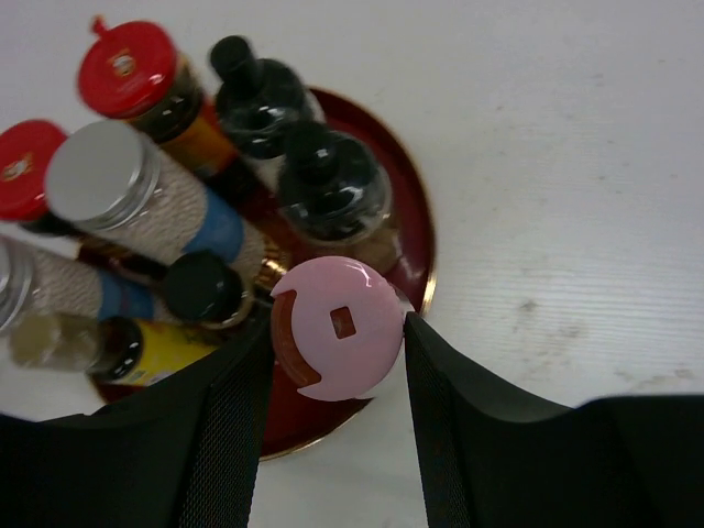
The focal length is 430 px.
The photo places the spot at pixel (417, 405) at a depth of 11.8 centimetres.
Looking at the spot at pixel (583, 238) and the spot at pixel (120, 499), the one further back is the spot at pixel (583, 238).
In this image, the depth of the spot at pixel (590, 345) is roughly 28.3 centimetres.
